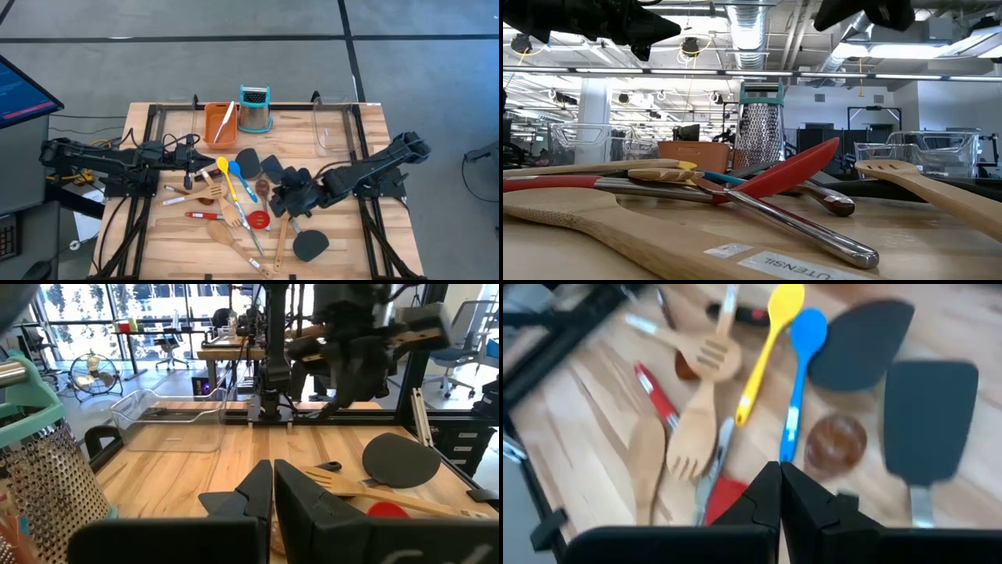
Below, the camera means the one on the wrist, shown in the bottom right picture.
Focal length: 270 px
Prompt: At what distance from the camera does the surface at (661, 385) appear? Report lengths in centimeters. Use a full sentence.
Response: Seen from the camera, the surface at (661, 385) lies at a depth of 40.2 cm.

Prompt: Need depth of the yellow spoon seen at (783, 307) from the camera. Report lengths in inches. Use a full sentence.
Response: The distance from the camera to the yellow spoon seen at (783, 307) is 13.4 in.

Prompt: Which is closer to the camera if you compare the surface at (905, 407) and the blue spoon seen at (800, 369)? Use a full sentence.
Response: Between the blue spoon seen at (800, 369) and the surface at (905, 407), the nearer to the camera turns out to be the surface at (905, 407).

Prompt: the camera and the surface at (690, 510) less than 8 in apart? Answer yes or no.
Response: no

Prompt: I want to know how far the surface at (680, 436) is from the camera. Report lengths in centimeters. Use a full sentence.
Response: The distance from the camera to the surface at (680, 436) is 33.1 cm.

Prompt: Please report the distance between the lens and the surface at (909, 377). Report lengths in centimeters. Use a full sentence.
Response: The range from the camera to the surface at (909, 377) is 25.8 cm.

